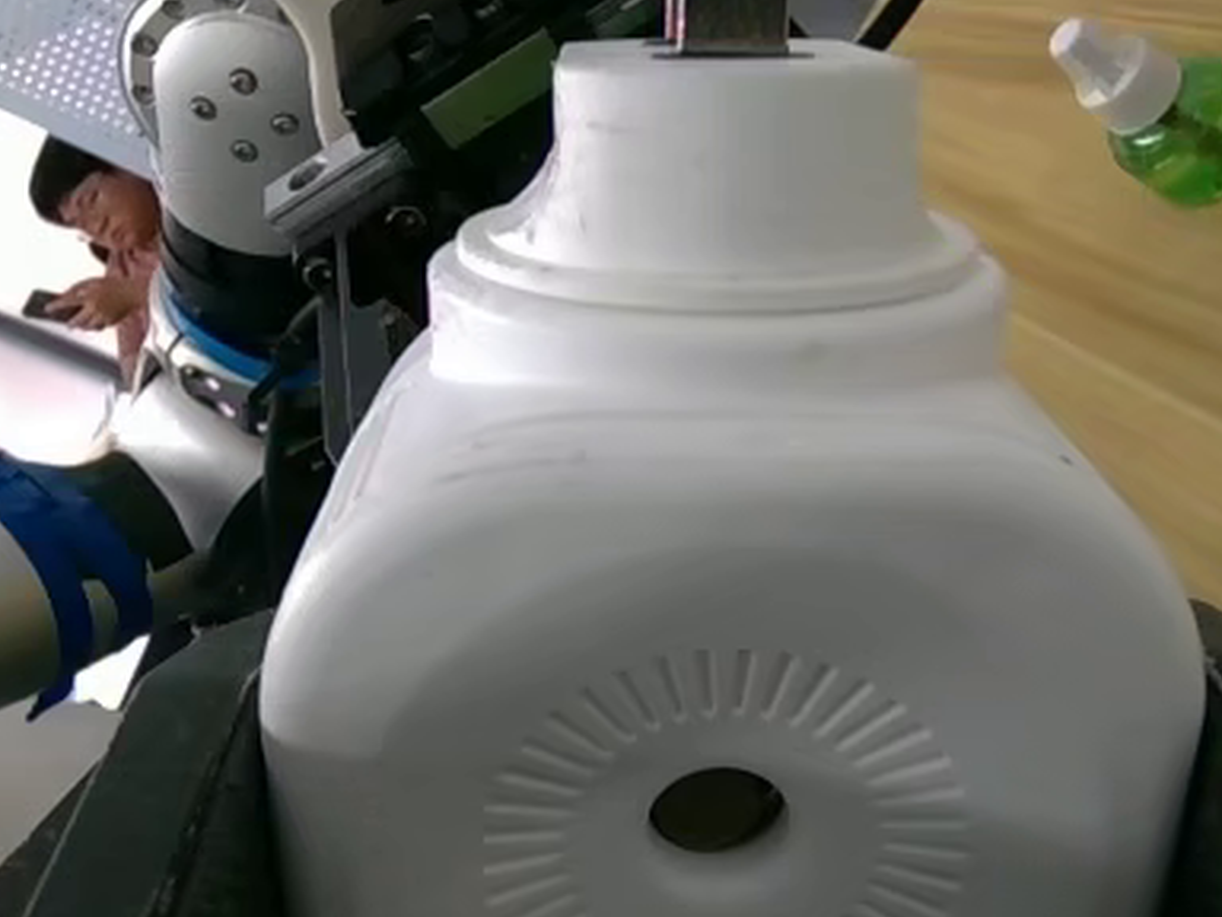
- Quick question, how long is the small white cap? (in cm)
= 4.4
